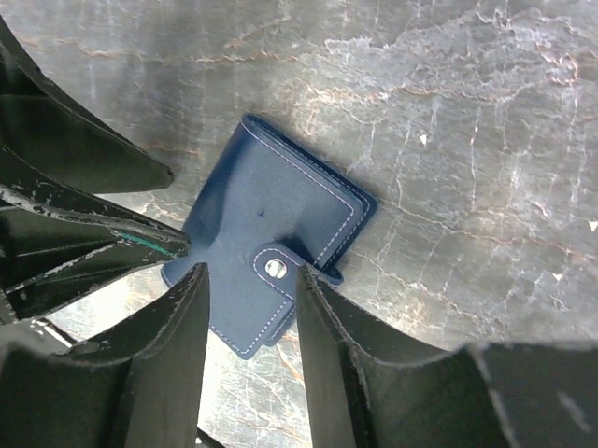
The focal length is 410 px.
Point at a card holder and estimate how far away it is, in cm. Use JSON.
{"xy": [282, 214], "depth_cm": 19.2}
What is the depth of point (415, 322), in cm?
19.4
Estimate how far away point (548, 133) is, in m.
0.156
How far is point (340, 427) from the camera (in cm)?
7.1
